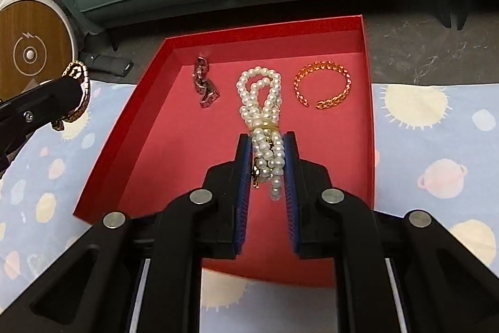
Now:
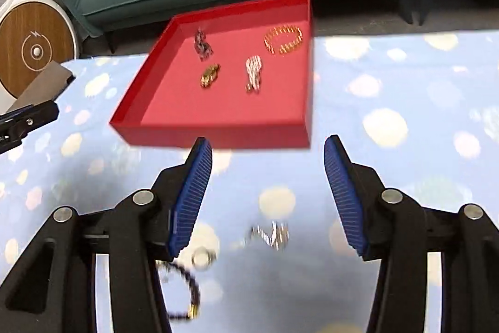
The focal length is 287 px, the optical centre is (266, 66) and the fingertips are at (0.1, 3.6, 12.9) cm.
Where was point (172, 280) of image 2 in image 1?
out of view
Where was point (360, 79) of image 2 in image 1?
[439, 165]
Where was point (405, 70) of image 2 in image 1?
[496, 148]
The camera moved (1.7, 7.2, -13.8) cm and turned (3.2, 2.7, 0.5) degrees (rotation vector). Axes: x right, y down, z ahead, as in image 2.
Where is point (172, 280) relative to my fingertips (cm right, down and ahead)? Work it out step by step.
Match in image 1: out of view, so can't triangulate
Depth ≈ 19.8 cm
Right of the camera ≈ -8.6 cm
Down from the camera ≈ 19.6 cm
Offset = (right, down, depth) − fingertips = (-8.6, 19.6, 19.8) − (0.1, 3.6, 12.9) = (-8.7, 16.0, 6.9) cm
Would the fingertips close on that exact spot? no
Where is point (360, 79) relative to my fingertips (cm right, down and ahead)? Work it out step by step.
Match in image 1: (439, 165)
Lens distortion: too large to triangulate
Depth ≈ 32.7 cm
Right of the camera ≈ 11.2 cm
Down from the camera ≈ 1.5 cm
Offset = (right, down, depth) − fingertips = (11.2, 1.5, 32.7) − (0.1, 3.6, 12.9) = (11.1, -2.1, 19.8) cm
Would the fingertips close on that exact spot? no
